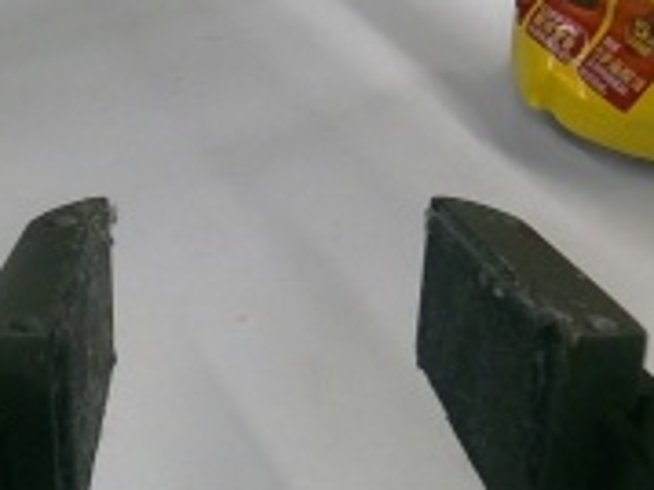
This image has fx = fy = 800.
1. What's the camera depth reading for the spot at pixel (158,254) in inches?
8.3
2. Is the spot at pixel (407,129) more in the foreground than the spot at pixel (199,330)? Write 1 for yes and 0 for no.
0
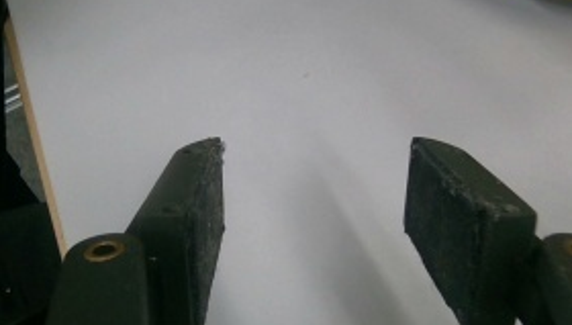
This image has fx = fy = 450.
3. What's the camera depth reading for the spot at pixel (21,35) in inches?
9.0
4. Is the spot at pixel (352,201) more in the foreground than the spot at pixel (534,223)? Write 1 for yes and 0 for no.
0
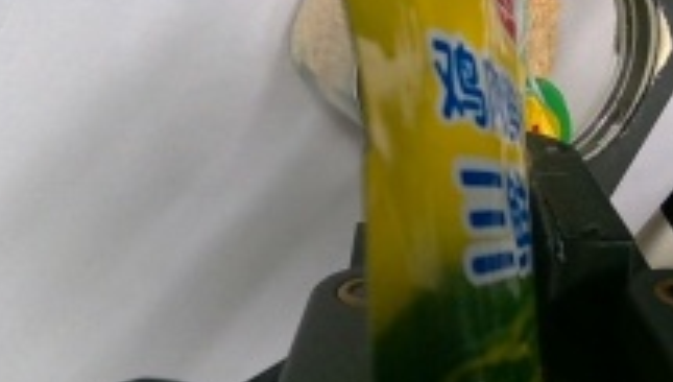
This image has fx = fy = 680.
5. What's the camera depth reading for the spot at pixel (248,126) in inches?
8.6
6. Is the spot at pixel (311,26) more in the foreground than the spot at pixel (646,39)? Write 1 for yes and 0 for no.
0
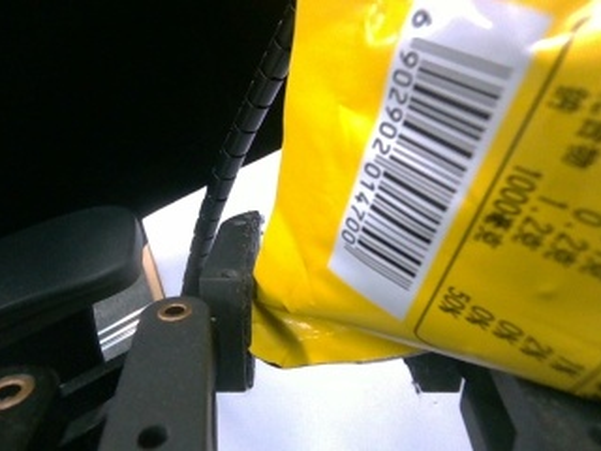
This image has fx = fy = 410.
7. What's the camera depth reading for the spot at pixel (76,145) in inches?
12.6
8. Is the spot at pixel (183,211) more in the foreground than the spot at pixel (494,421)? Write 1 for yes and 0 for no.
0
